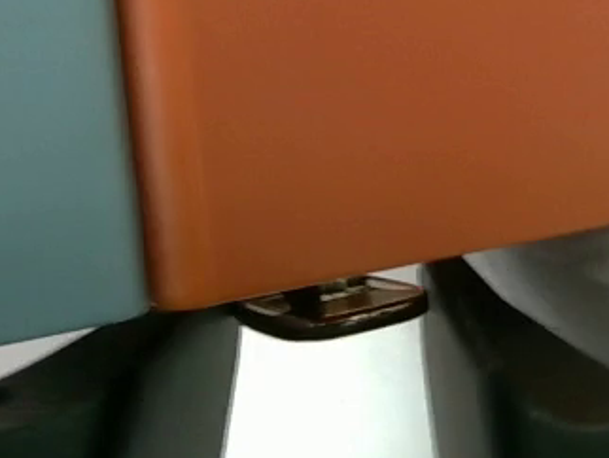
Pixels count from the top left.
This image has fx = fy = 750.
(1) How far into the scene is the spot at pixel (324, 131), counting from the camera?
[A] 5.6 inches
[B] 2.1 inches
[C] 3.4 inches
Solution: C
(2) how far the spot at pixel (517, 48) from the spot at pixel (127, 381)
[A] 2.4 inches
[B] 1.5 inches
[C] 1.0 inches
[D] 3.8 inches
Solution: A
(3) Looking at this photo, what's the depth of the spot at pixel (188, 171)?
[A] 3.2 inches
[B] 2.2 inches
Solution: A
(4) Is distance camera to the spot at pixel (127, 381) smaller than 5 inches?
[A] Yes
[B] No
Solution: A
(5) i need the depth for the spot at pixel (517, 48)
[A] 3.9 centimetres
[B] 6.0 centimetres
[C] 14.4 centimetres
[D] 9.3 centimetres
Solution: D
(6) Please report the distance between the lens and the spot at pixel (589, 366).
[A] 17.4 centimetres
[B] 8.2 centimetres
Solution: B
